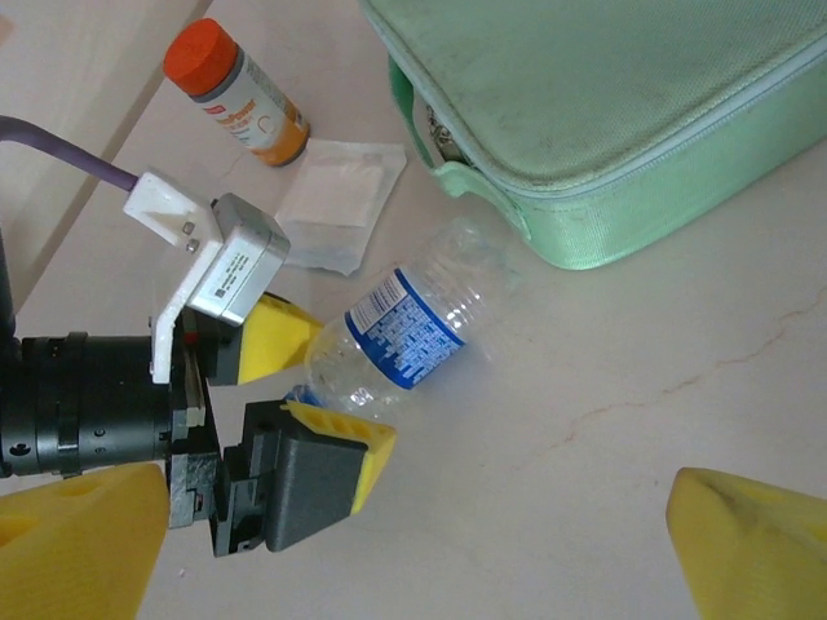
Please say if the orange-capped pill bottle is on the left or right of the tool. left
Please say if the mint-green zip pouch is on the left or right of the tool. right
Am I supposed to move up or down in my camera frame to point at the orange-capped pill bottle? up
